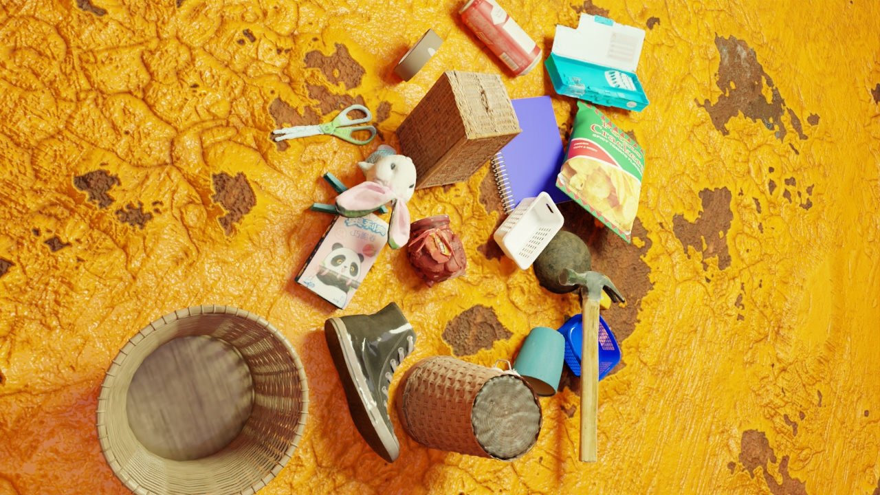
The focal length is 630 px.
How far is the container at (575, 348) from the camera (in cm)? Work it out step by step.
Opposite edges: (599, 315), (599, 380)
Actual span ~ 12.1 cm
Span in the image = 380 - 315 = 65 px
Distance from the camera = focal length * actual span / span in the image = 630 * 12.1 / 65 = 117.3 cm
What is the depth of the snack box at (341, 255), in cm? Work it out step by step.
Opposite edges: (373, 213), (319, 296)
Actual span ~ 15.3 cm
Span in the image = sqrt((373 - 319)**2 + (296 - 213)**2) = 99 px
Distance from the camera = focal length * actual span / span in the image = 630 * 15.3 / 99 = 97.4 cm
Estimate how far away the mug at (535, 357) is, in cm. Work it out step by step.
Opposite edges: (539, 326), (540, 396)
Actual span ~ 12.3 cm
Span in the image = sqrt((540 - 539)**2 + (396 - 326)**2) = 70 px
Distance from the camera = focal length * actual span / span in the image = 630 * 12.3 / 70 = 110.7 cm
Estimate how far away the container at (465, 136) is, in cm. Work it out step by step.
Opposite edges: (416, 186), (511, 102)
Actual span ~ 20.6 cm
Span in the image = sqrt((511 - 416)**2 + (186 - 102)**2) = 127 px
Distance from the camera = focal length * actual span / span in the image = 630 * 20.6 / 127 = 102.2 cm
